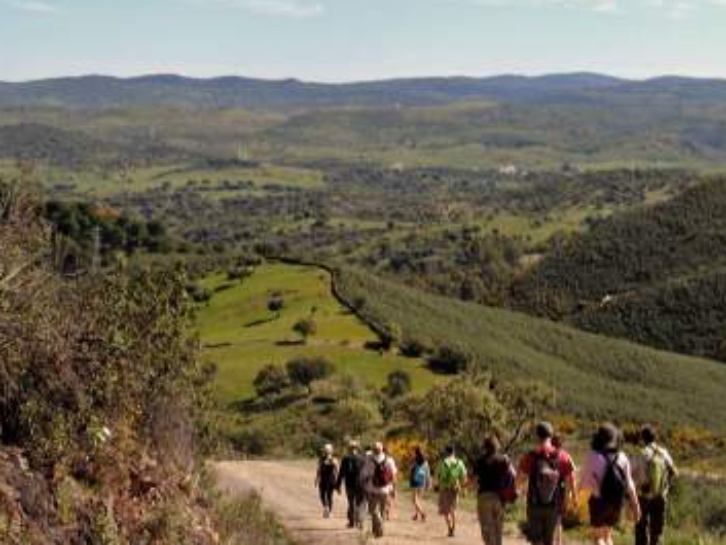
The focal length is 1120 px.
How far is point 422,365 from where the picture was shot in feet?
213

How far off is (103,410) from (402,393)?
4622cm

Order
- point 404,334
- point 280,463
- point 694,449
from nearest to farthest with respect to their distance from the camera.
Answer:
1. point 280,463
2. point 694,449
3. point 404,334

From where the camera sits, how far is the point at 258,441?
42.1m

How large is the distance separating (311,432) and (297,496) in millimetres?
19622

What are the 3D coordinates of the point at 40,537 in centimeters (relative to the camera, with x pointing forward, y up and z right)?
(862, -199, -242)

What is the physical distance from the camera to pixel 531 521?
12.3m

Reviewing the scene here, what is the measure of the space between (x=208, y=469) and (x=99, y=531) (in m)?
3.80

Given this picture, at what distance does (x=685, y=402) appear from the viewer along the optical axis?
71311 mm

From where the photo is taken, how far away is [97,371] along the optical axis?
10547mm

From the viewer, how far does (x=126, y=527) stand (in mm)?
9677

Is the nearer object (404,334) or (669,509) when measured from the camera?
(669,509)

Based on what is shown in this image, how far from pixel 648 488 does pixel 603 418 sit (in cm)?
5399

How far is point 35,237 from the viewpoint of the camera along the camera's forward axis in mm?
11529

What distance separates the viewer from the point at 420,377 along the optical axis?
6170cm

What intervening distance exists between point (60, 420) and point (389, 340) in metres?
60.3

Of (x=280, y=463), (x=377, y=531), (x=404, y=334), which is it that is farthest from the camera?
(x=404, y=334)

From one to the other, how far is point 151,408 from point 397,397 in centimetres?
4204

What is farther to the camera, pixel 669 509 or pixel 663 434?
pixel 663 434

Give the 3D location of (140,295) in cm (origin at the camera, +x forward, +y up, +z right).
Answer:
(1215, -24, -237)

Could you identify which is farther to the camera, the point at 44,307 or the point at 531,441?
the point at 531,441

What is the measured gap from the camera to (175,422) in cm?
1170

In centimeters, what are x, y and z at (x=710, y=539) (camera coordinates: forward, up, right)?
(1582, -379, 493)
